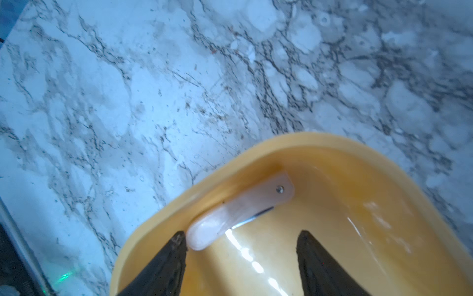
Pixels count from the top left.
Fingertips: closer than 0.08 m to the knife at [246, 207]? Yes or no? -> yes
